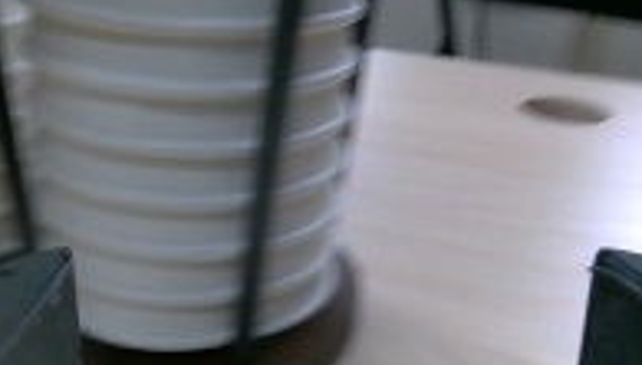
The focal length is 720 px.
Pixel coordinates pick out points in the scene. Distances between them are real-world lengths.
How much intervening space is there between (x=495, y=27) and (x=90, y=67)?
4.678ft

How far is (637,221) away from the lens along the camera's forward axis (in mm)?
306

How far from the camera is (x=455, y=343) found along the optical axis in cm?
22.1

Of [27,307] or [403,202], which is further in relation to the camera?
[403,202]

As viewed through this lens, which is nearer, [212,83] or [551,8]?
[212,83]

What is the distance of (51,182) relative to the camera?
0.177 m

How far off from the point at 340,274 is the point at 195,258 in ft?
0.235

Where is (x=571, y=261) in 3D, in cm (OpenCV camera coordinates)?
(9.3, 3.0, 27.2)

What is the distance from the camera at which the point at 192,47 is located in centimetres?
15.4

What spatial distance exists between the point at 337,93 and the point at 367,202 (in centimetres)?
12.8

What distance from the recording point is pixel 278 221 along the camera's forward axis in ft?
0.592

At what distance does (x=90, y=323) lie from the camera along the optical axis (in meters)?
0.184

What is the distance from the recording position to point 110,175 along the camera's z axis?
6.57 inches

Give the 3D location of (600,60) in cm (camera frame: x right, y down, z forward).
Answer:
(54.1, -23.3, 145.9)

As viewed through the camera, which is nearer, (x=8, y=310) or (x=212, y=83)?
(x=8, y=310)

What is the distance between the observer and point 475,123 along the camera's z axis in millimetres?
406

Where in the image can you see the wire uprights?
(281,100)

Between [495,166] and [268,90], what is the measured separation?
217 millimetres
